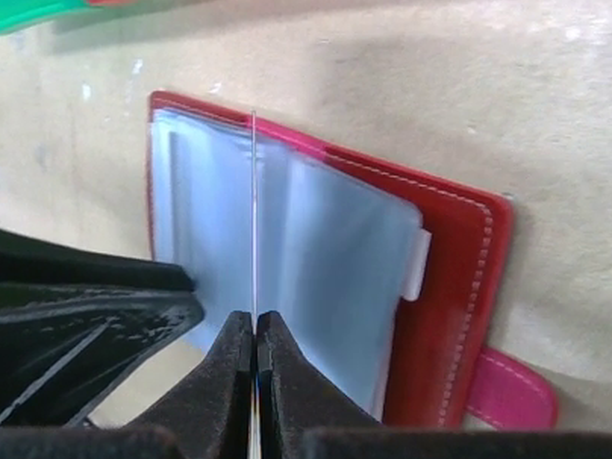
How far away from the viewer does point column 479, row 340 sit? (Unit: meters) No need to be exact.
0.16 meters

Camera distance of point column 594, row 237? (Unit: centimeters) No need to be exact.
13 centimeters

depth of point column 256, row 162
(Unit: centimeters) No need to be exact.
20 centimeters

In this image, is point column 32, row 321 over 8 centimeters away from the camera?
Yes

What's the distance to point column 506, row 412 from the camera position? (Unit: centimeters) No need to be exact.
16 centimeters

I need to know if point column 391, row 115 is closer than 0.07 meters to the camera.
No

